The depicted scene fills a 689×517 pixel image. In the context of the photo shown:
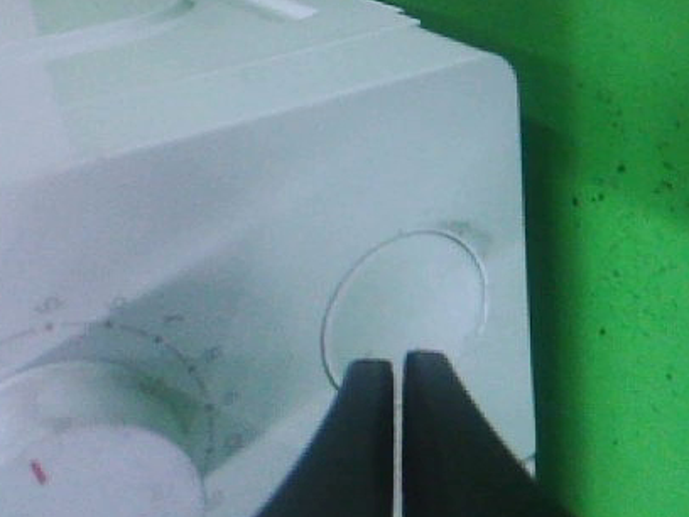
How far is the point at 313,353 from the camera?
14.7cm

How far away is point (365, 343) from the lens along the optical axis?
15.2cm

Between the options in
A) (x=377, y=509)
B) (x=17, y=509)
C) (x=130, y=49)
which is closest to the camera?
(x=377, y=509)

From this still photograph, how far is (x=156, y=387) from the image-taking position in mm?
134

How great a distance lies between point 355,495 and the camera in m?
0.082

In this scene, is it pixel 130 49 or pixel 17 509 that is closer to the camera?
pixel 17 509

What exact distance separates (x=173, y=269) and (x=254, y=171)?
0.019m

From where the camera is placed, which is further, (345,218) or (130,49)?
(130,49)

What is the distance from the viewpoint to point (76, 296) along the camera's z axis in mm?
126

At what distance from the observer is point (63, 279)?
0.407 feet

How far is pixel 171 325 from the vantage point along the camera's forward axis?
13.4cm

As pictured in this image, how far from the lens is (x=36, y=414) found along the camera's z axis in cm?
11.8

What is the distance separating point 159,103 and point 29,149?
0.99 inches

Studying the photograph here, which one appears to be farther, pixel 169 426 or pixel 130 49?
pixel 130 49

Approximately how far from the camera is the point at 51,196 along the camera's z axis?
120mm

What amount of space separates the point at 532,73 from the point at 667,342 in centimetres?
5.9

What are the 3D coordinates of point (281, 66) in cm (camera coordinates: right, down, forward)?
(-1.2, -3.7, 15.9)

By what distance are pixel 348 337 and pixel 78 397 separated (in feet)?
0.155

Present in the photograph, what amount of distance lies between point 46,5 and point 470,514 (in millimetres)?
200

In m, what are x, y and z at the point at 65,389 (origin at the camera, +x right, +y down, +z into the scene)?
(-0.039, 0.018, 0.122)

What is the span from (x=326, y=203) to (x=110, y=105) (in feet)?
0.137

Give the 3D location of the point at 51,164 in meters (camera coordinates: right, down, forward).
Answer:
(-0.041, -0.013, 0.121)

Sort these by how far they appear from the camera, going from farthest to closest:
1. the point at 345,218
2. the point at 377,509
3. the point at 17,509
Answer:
the point at 345,218, the point at 17,509, the point at 377,509
